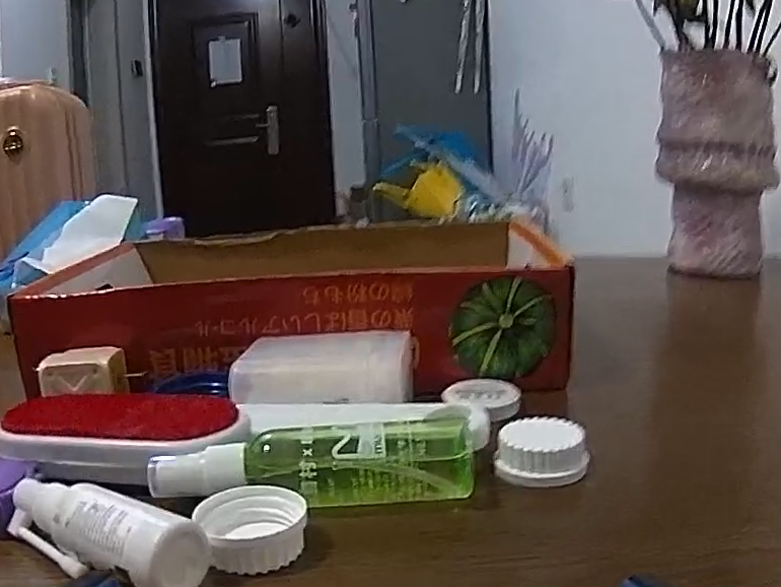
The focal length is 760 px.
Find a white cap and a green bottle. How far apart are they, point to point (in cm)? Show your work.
White cap: at (542, 454), depth ≈ 29.7 cm
Green bottle: at (367, 463), depth ≈ 27.9 cm
Gap across the image ≈ 6.9 cm
Depth gap = 29.7 - 27.9 = 1.8 cm
Straight-line distance = √(gap across the image² + depth gap²) = √(6.9² + 1.8²) = 7.1 cm
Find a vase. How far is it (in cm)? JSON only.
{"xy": [716, 133], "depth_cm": 65.6}
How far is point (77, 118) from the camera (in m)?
0.74
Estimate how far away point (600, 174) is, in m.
1.74
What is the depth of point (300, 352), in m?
0.36
